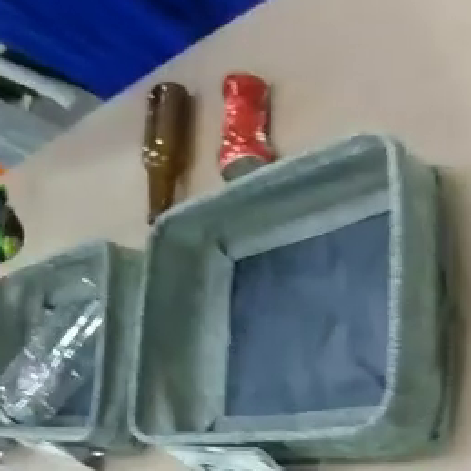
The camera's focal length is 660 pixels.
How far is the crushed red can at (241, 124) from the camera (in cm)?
70.3
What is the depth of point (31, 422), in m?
0.809
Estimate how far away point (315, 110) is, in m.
0.652
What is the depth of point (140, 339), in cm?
63.0
